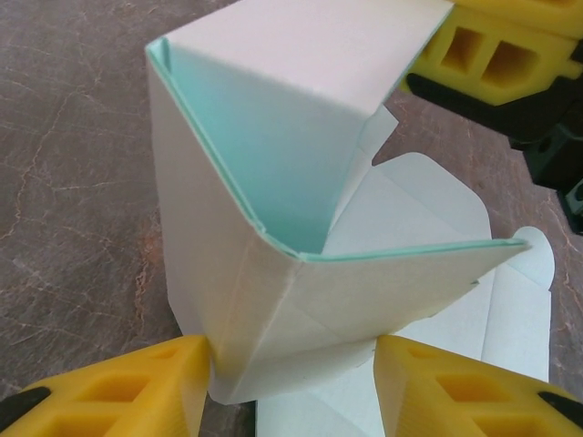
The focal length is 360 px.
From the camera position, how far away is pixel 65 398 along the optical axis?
6.1 cm

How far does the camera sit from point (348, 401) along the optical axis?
148 mm

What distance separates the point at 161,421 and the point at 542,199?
339 millimetres

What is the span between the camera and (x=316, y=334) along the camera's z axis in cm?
8.0

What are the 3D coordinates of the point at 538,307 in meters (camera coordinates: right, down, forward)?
(0.159, 0.056, 0.225)

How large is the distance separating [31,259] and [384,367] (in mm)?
125

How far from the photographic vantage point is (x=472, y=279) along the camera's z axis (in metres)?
0.075

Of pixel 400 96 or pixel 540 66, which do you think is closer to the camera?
pixel 540 66

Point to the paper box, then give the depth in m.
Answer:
[273, 137], 0.059 m

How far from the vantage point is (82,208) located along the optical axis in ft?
0.474

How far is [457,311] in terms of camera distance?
0.197 meters

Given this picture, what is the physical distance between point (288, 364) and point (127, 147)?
126mm

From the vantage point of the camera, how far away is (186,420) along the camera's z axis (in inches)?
2.98

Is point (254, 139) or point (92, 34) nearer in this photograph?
point (254, 139)

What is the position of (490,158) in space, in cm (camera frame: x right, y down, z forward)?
(17.1, -5.1, 29.8)

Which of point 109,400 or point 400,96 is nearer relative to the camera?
point 109,400

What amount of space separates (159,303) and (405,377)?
0.327 ft

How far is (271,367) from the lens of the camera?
0.308ft
